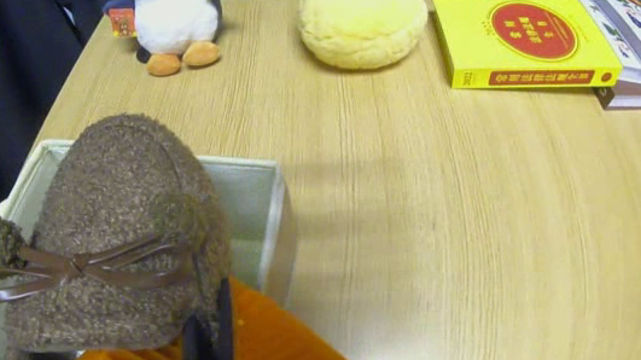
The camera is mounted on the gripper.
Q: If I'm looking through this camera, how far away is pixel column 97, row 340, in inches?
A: 3.7 in or so.
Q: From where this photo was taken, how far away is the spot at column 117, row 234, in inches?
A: Approximately 4.8 in.
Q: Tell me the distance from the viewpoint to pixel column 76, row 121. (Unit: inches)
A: Somewhere near 18.5 in.
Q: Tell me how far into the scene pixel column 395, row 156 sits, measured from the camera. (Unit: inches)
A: 17.5 in or so.
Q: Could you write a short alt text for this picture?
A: Plush objects, an open bin and books sit on a light wooden table.
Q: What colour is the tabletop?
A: The tabletop is a light tan wood colour.
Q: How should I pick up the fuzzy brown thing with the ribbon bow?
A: Gently, without pulling the bow
